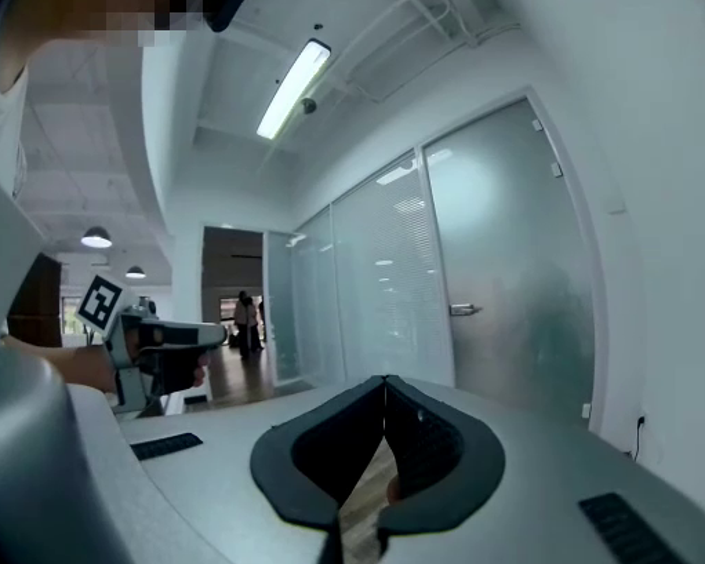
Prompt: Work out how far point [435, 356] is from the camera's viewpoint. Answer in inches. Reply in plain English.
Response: From the viewpoint of this photo, point [435, 356] is 52.7in away.

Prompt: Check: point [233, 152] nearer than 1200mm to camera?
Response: No.

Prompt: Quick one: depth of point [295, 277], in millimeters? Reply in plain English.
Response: The camera is separated from point [295, 277] by 3053mm.

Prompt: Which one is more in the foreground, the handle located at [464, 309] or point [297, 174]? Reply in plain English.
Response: Out of the handle located at [464, 309] and point [297, 174], closest to the camera is the handle located at [464, 309].

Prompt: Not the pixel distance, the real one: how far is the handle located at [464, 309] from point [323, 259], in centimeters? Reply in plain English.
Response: The real-world distance between the handle located at [464, 309] and point [323, 259] is approximately 168.2cm.

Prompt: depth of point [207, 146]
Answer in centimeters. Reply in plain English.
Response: Measured from the camera, point [207, 146] is 250.9cm away.

